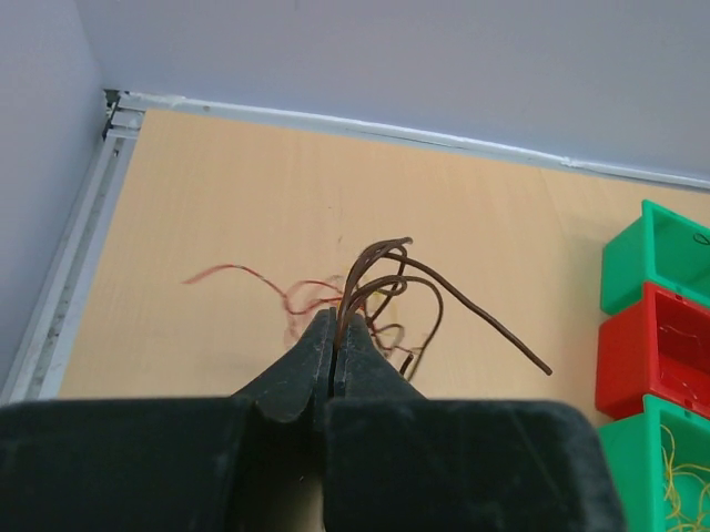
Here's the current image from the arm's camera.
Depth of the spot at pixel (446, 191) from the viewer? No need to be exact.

525 mm

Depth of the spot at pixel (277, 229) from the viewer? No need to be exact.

439 mm

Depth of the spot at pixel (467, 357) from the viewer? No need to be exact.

415 mm

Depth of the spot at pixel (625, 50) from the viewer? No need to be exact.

489 mm

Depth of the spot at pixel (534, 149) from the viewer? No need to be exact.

613 mm

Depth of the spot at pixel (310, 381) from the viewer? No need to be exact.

86 mm

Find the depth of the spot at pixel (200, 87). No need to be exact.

509 mm

